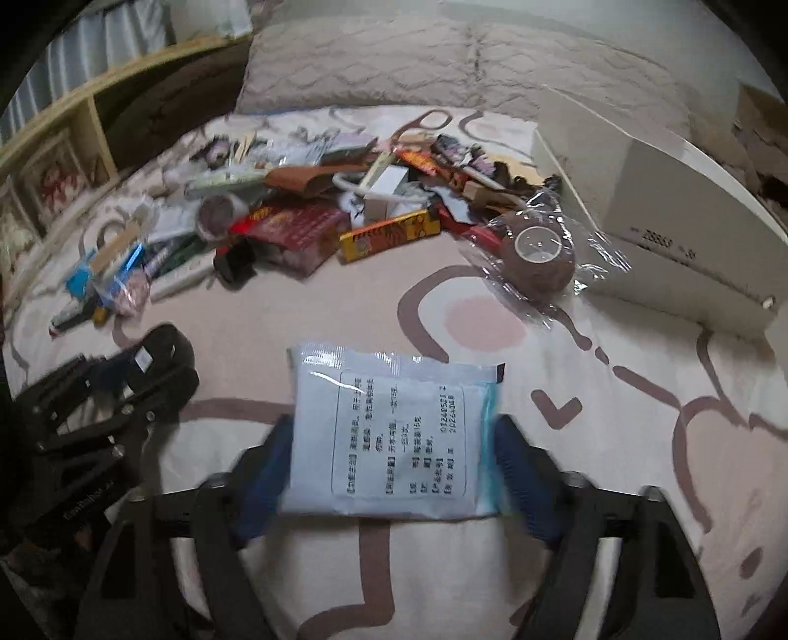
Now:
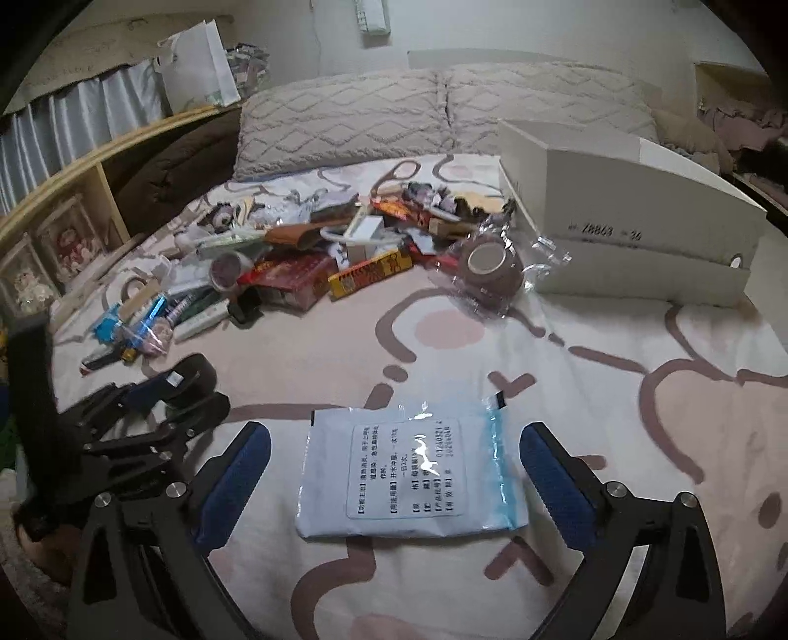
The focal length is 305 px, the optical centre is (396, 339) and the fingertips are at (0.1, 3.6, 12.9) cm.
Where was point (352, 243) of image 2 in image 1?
[370, 197]
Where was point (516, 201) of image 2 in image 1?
[563, 180]
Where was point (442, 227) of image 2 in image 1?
[481, 193]
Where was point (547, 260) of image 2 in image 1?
[604, 261]
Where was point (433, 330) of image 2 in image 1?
[467, 322]
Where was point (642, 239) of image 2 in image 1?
[696, 259]
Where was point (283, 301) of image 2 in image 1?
[282, 259]
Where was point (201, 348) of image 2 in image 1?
[178, 314]
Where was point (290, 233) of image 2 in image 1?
[296, 177]
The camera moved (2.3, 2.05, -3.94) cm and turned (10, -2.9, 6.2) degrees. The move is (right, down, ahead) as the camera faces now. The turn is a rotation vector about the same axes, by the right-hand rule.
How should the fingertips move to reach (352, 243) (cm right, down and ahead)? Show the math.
Same point in image 1: (370, 197)
Lens distortion: small
Without the rotation = (370, 197) rotated by (-10, 2.9, -6.2) degrees = (375, 260)
Shift in x = 375 - 352 = 23 px
Pixels from centre = 375 - 396 = -21 px
Depth = (focal length * move right - pixels from centre * move ahead) / shift = (305 * 2.3 - (-21) * (-3.94)) / 23 = (701.5 - 82.74) / 23 = 618.76 / 23 = 26.9 cm
Right of the camera ≈ -4.1 cm
Down from the camera ≈ -8.8 cm
Offset = (right, down, depth) - fingertips = (-4.1, -8.8, 26.9) - (0.1, 3.6, 12.9) = (-4.2, -12.4, 14.0) cm
Between the fingers? no
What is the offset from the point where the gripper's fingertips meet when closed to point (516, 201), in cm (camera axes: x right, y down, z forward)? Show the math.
Same point in image 1: (563, 180)
Lens distortion: too large to triangulate
Depth ≈ 26.3 cm
Right of the camera ≈ 11.8 cm
Down from the camera ≈ -13.7 cm
Offset = (right, down, depth) - fingertips = (11.8, -13.7, 26.3) - (0.1, 3.6, 12.9) = (11.7, -17.3, 13.4) cm
Between the fingers? no
